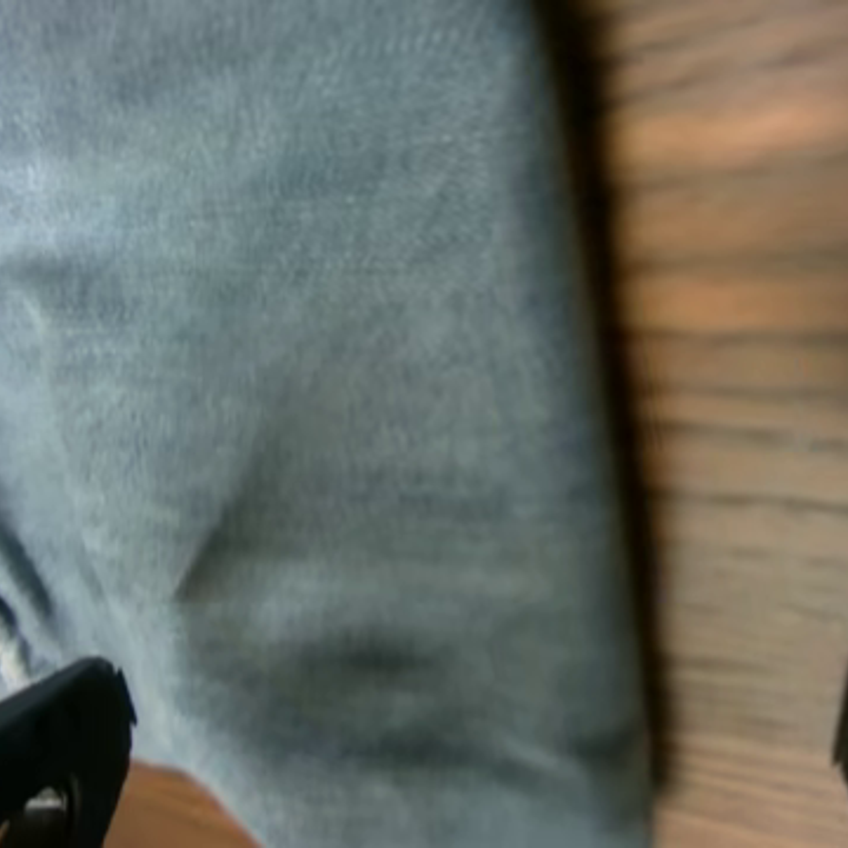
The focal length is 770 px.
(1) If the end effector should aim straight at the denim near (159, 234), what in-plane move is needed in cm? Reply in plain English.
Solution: For the TCP to aim directly at the denim near (159, 234), the required in-plane correction is 5 centimetres left and 5 centimetres up.
